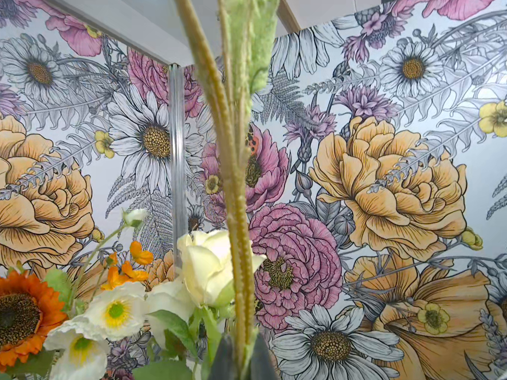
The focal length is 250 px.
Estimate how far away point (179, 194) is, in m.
0.902
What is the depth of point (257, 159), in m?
0.765
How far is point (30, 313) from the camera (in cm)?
27.6
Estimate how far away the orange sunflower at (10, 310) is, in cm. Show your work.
Physical size ≈ 8.4 cm
Edges: (6, 277), (18, 359)
Size in the image = √((18 - 6)² + (359 - 277)²) = 83 px
Depth = focal length · physical size / size in the image = 250 · 8.4 / 83 = 25.3 cm
